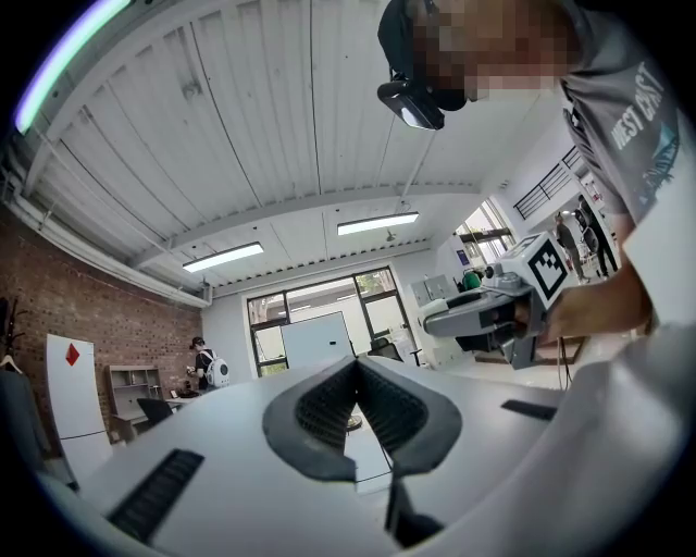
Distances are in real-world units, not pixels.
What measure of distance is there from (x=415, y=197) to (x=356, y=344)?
302.5cm

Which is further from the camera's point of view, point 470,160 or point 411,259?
point 411,259

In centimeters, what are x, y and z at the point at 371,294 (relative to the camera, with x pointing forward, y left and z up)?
(387.7, -49.7, -35.7)

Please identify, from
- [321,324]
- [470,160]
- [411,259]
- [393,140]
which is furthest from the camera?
[411,259]

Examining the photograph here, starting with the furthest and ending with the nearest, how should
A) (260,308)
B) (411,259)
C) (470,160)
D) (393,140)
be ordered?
(411,259) → (260,308) → (470,160) → (393,140)

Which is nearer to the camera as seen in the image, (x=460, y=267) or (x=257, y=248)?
(x=257, y=248)

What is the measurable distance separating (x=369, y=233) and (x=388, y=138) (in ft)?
5.81

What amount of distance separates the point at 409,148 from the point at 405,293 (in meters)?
2.70

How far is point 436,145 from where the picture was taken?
1474 mm

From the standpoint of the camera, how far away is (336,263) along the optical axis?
142.67 inches

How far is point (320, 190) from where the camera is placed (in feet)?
5.93

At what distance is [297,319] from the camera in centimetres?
354.9

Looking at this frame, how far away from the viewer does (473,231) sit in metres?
4.92

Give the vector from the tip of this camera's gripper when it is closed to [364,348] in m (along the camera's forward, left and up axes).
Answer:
(3.337, -0.307, -1.470)

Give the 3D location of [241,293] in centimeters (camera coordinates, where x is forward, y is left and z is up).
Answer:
(336.9, 247.7, -31.8)

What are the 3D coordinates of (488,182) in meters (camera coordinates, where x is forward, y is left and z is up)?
(2.016, -2.292, 1.612)

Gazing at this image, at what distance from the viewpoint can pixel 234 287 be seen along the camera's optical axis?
323.4 cm

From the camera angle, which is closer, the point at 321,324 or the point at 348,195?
the point at 348,195

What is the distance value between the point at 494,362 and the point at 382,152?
3383 mm

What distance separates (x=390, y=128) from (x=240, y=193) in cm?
167.1

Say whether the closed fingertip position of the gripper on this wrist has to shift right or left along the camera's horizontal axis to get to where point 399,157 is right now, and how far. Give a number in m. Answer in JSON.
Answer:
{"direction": "right", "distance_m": 0.553}

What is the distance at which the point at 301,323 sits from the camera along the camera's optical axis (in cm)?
292.3

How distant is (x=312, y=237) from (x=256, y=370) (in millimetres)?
2995

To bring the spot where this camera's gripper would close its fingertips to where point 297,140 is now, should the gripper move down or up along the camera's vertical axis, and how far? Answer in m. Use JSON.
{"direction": "up", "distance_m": 1.288}

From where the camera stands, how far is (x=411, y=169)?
178.5cm

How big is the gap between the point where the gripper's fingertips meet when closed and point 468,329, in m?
0.13

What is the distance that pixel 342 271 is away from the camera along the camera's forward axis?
3866 millimetres
